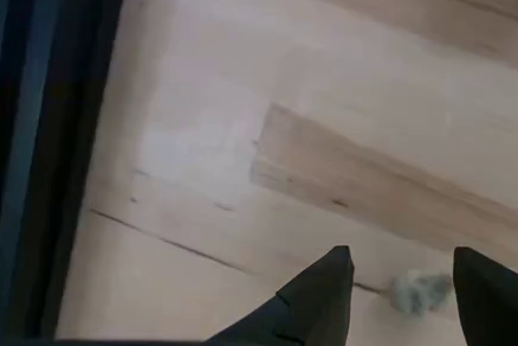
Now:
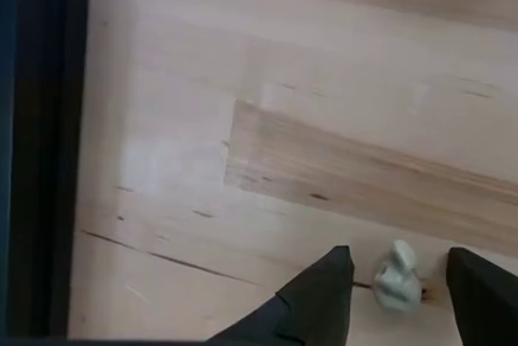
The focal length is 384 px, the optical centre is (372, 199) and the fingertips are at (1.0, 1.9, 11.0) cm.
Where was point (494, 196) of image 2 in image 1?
[500, 221]
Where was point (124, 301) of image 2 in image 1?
[123, 281]
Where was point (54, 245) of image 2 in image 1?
[62, 221]
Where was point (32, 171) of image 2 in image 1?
[54, 148]
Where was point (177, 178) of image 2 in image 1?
[199, 169]
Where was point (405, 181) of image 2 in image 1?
[422, 199]
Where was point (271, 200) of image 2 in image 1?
[292, 201]
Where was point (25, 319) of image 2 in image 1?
[27, 290]
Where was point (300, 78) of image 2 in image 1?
[334, 90]
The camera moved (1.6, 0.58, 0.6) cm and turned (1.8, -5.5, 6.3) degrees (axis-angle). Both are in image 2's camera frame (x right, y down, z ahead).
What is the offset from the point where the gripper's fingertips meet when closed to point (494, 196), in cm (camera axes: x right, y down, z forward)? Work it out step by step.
Match in image 1: (500, 221)
Lens distortion: small
Without the rotation = (500, 221) rotated by (-1.8, 5.5, -6.3) degrees = (545, 217)
Disparity in x = 545 - 494 = 51 px
Pixels from centre = 545 - 372 = 173 px
Depth = (focal length · move right - pixels from centre · move ahead) / disparity = (384 · 1.6 - 173 · 0.6) / 51 = (614.4 - 103.8) / 51 = 510.6 / 51 = 10.0 cm
Right of the camera = (x - centre x) · depth / focal length = (494 - 372) · 10.0 / 384 = 3.2 cm
Down from the camera = (y - centre y) · depth / focal length = (196 - 199) · 10.0 / 384 = -0.1 cm
Offset = (right, down, depth) - fingertips = (3.2, -0.1, 10.0) - (1.0, 1.9, 11.0) = (2.2, -2.0, -1.0) cm
Between the fingers? no
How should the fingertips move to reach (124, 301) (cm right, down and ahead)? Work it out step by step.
Match in image 1: (123, 281)
Lens distortion: small
Without the rotation = (123, 281) rotated by (-1.8, 5.5, -6.3) degrees = (181, 313)
Disparity in x = 181 - 124 = 57 px
Pixels from centre = 181 - 372 = -191 px
Depth = (focal length · move right - pixels from centre · move ahead) / disparity = (384 · 1.6 - (-191) · 0.6) / 57 = (614.4 - (-114.6)) / 57 = 729 / 57 = 12.8 cm
Right of the camera = (x - centre x) · depth / focal length = (124 - 372) · 12.8 / 384 = -8.3 cm
Down from the camera = (y - centre y) · depth / focal length = (301 - 199) · 12.8 / 384 = 3.4 cm
Offset = (right, down, depth) - fingertips = (-8.3, 3.4, 12.8) - (1.0, 1.9, 11.0) = (-9.3, 1.5, 1.8) cm
Between the fingers? no
